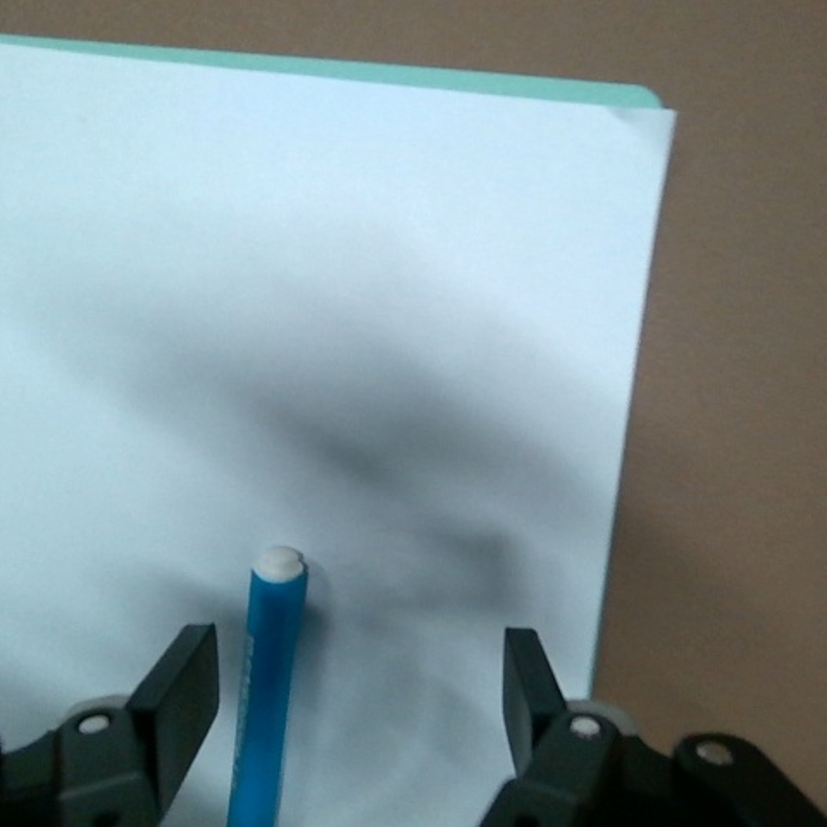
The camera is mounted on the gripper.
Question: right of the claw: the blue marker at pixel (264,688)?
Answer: Nope.

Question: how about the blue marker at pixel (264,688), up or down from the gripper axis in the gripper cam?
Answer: In the wrist camera image, pointing straight at the blue marker at pixel (264,688) requires the gripper to move down.

